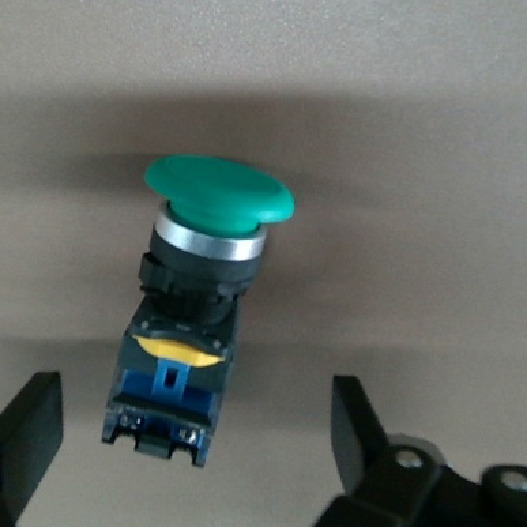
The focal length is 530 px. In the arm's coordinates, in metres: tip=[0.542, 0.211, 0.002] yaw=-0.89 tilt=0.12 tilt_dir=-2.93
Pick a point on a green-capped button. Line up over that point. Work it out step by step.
Green-capped button: pixel (199, 283)
Where the gripper would land: (201, 394)
Error right in the image ≈ 0.002 m
Error up in the image ≈ 0.044 m
Image right, in the arm's axes = (cos(yaw), sin(yaw)) = (cos(-0.89), sin(-0.89)) = (0.629, -0.777)
Image up, in the arm's axes = (-sin(yaw), cos(yaw)) = (0.777, 0.629)
Move = error right * image right + error up * image up = 0.002 * (0.629, -0.777) + 0.044 * (0.777, 0.629) = (0.035, 0.026) m
Goal = tip + move = (0.542, 0.211) + (0.035, 0.026) = (0.577, 0.237) m
Distance to move = sqrt(0.035^2 + 0.026^2) = 0.044 m
Already lined up (within 0.02 m)? 0.044 >= 0.02, so no
